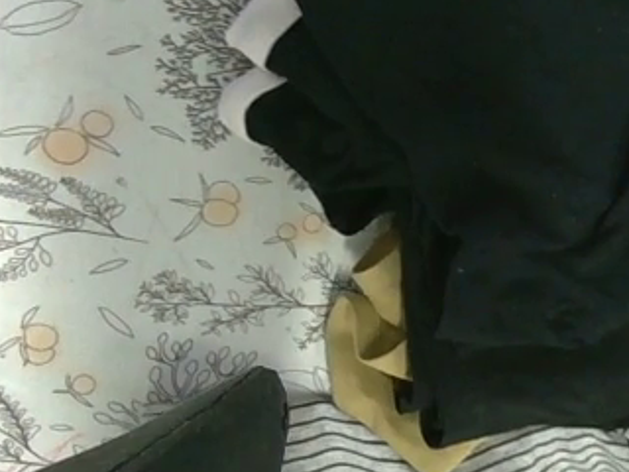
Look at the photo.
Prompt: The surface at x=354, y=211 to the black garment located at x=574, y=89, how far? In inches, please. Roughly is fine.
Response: Roughly 3 in in a straight line.

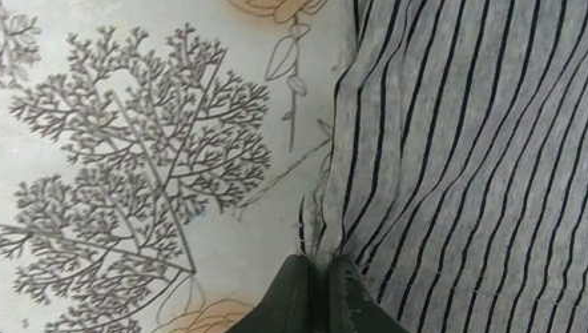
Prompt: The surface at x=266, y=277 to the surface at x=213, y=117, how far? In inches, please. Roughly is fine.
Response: Roughly 2 in in a straight line.

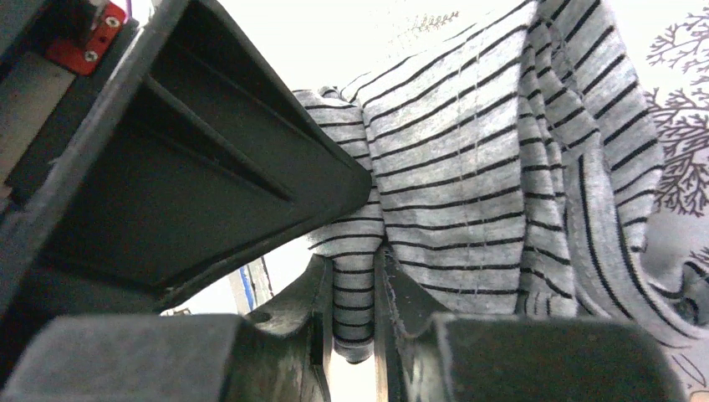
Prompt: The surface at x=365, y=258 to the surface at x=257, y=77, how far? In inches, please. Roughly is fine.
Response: Roughly 3 in in a straight line.

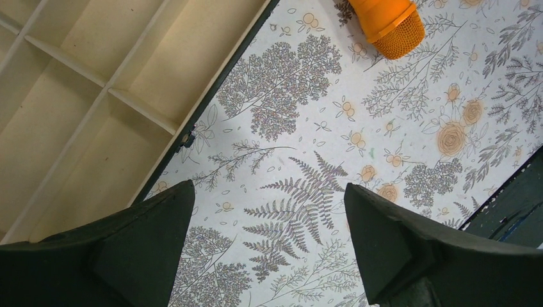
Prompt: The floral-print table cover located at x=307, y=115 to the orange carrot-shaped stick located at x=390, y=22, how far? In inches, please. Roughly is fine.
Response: Roughly 4 in in a straight line.

